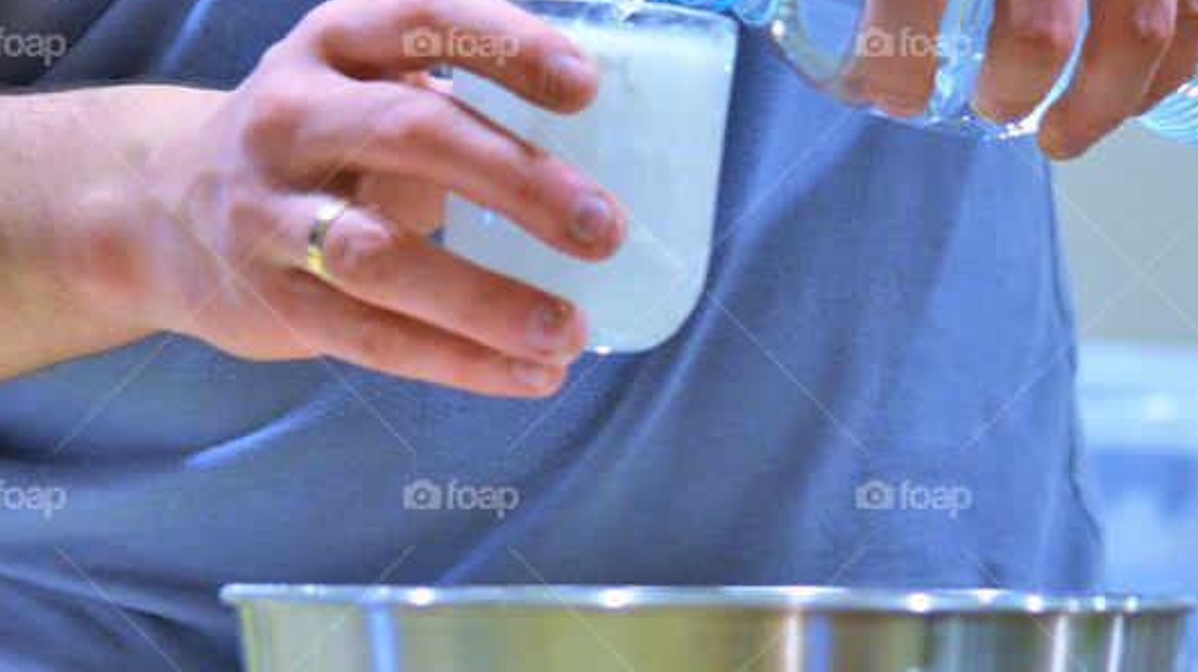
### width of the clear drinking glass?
7.3 centimeters

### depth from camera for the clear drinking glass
110.7 centimeters

